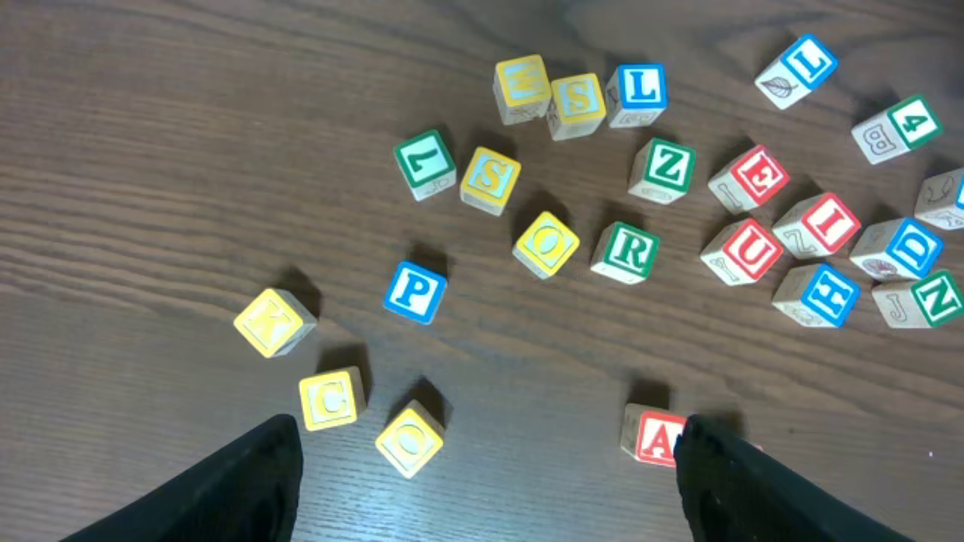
i wonder if the yellow block located at (x=410, y=441) is wider than 8 centimetres
Reply YES or NO.
NO
Estimate how far the pale block located at (x=939, y=210) lies from the yellow block located at (x=410, y=441) in the physical scene. [cm] No need to be exact.
38 centimetres
